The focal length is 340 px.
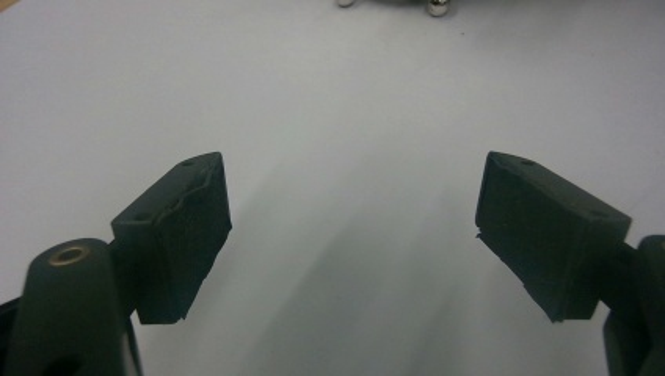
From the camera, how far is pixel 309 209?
0.138 m

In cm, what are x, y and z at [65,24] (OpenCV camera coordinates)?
(-20.2, -12.4, 25.5)

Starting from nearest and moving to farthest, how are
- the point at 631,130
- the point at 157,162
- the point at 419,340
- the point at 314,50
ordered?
1. the point at 419,340
2. the point at 631,130
3. the point at 157,162
4. the point at 314,50

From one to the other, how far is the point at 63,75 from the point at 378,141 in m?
0.213

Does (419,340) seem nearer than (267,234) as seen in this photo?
Yes

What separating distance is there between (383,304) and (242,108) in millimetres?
119

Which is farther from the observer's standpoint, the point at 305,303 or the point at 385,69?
the point at 385,69

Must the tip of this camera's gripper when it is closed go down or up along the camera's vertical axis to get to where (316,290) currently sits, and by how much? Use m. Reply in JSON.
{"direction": "down", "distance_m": 0.041}

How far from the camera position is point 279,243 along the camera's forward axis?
13.2 centimetres

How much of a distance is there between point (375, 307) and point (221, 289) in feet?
0.187

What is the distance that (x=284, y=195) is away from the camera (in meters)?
0.144

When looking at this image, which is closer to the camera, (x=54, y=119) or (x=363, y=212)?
(x=363, y=212)

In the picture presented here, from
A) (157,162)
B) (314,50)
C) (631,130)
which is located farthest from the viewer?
(314,50)

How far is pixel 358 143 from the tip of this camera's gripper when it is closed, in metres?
0.047

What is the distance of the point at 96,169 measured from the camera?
17.0cm

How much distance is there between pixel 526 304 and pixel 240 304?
96mm

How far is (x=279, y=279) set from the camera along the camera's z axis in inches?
4.90

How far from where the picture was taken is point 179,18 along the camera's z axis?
233 millimetres

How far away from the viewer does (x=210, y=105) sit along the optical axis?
0.181 metres

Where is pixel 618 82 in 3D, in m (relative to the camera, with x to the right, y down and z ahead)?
(0.124, -0.046, 0.146)

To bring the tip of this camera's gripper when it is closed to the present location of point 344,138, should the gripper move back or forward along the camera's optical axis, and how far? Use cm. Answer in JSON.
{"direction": "forward", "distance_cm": 4.7}

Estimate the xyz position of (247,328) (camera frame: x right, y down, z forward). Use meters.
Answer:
(-0.030, 0.048, 0.117)

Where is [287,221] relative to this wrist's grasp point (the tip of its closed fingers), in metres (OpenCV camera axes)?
(-0.023, 0.018, 0.029)

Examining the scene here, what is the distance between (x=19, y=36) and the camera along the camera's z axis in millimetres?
255

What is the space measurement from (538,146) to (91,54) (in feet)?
0.890

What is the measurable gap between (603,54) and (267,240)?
0.567 ft

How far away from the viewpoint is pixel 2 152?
0.188 m
